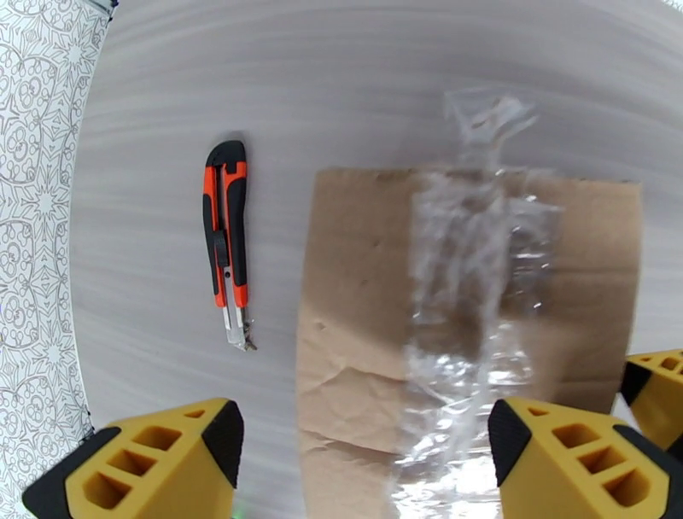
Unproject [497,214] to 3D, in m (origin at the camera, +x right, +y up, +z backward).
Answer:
(0.050, 0.012, -0.122)

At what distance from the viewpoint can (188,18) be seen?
30.7 centimetres

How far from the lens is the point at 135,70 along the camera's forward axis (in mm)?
319

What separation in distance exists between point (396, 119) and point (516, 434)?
25.8 cm

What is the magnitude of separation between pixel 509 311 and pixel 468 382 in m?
0.03

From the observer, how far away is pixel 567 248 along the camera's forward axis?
0.391 ft

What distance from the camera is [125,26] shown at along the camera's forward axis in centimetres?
32.2

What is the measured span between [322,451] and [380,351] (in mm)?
58

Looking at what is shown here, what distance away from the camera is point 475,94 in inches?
10.69

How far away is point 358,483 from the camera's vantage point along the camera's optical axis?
13.8 centimetres

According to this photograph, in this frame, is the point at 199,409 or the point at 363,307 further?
the point at 363,307

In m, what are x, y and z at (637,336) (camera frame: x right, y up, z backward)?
(0.273, -0.087, -0.258)

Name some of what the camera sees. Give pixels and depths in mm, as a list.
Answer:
- express box (368, 289): 134 mm
- orange-and-black utility knife (226, 240): 295 mm

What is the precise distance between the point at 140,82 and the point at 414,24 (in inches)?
12.02

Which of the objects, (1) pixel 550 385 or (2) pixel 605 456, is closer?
(2) pixel 605 456

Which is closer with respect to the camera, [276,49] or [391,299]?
[391,299]

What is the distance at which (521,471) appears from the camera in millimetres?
68

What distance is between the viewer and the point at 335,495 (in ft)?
0.47
